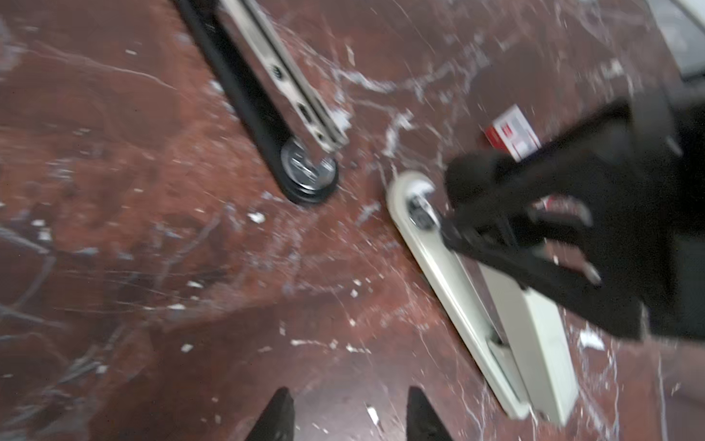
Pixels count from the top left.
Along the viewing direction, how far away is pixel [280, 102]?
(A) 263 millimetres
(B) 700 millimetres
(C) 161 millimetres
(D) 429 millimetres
C

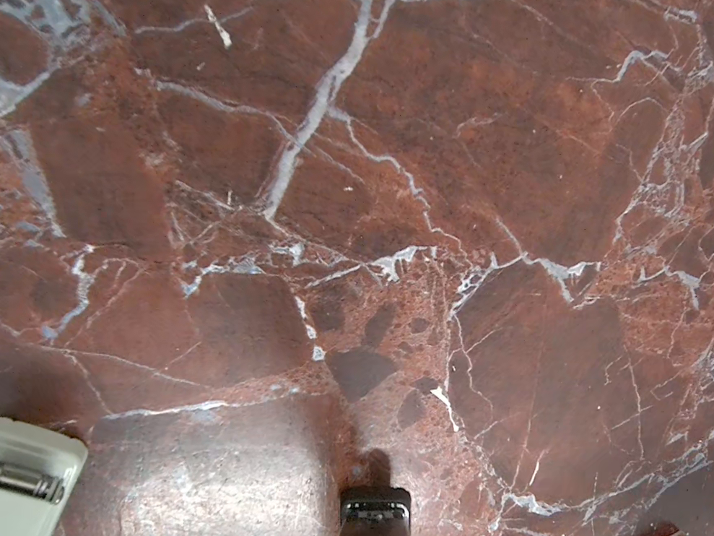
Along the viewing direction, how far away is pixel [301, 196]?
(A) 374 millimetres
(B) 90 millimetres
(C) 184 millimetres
C

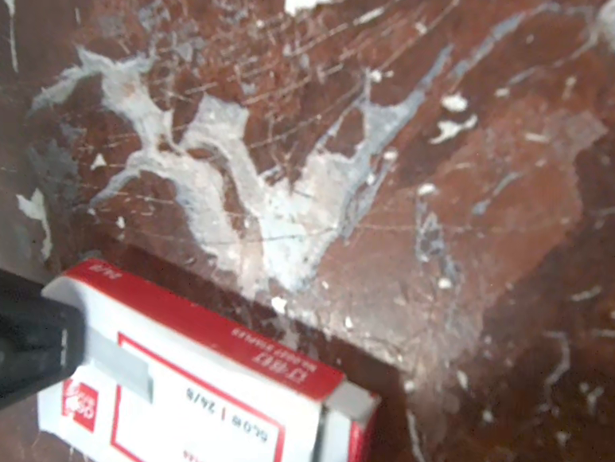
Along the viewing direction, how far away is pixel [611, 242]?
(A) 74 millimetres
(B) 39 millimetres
A

